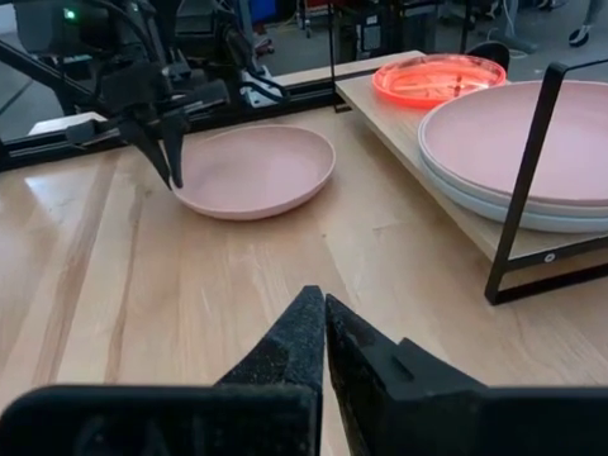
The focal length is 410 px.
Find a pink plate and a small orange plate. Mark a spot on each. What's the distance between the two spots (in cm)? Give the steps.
Pink plate: at (256, 170), depth ≈ 50.5 cm
Small orange plate: at (428, 80), depth ≈ 52.0 cm
Gap across the image ≈ 24.8 cm
Depth gap = 52.0 − 50.5 = 1.5 cm
Straight-line distance = √(gap across the image² + depth gap²) = √(24.8² + 1.5²) = 24.8 cm
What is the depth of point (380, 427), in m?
0.061
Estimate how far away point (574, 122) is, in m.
0.347
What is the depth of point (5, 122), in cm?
306.8
